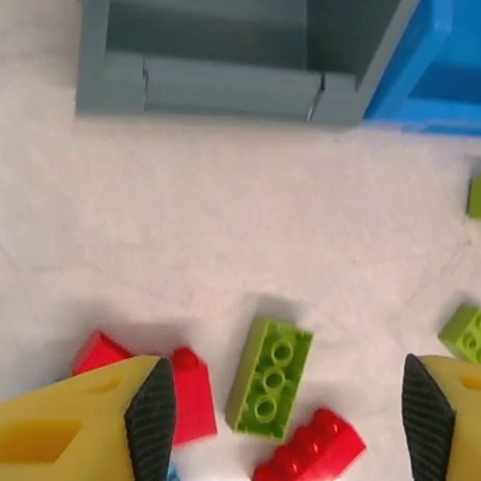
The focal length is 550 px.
**Which horizontal side of the robot's hand does the red lego at (325,446) occupy in the photo? Format: JSON**
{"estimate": "right"}

**Should the gripper go down or up in the frame to narrow its gap to the red lego at (325,446)? Format: JSON**
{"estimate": "down"}

**Which way does the red lego at (325,446) have to go in the picture to reach the lime green lego at (274,355)? Up or down? Format: JSON**
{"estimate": "up"}

